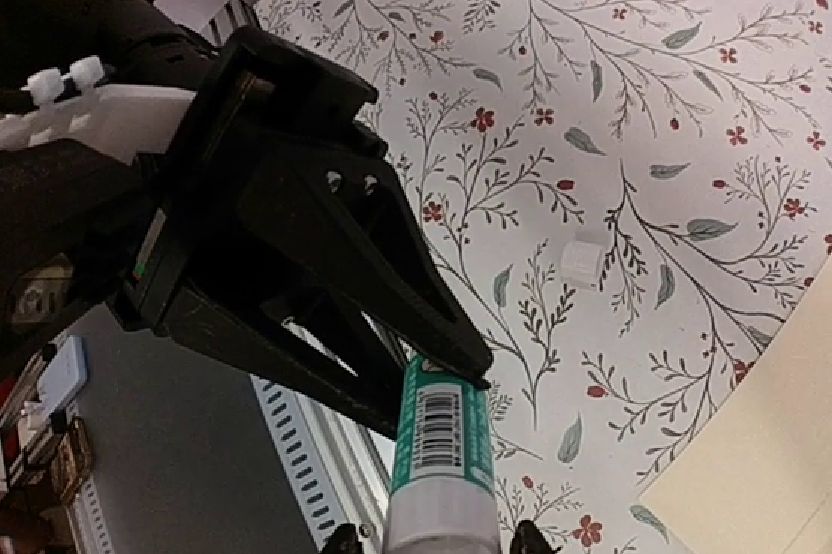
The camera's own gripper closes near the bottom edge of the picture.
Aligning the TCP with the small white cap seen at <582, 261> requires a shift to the right.
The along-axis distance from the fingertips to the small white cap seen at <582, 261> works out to 20.4 centimetres.
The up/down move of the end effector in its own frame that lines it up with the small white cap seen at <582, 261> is 2.5 centimetres down.
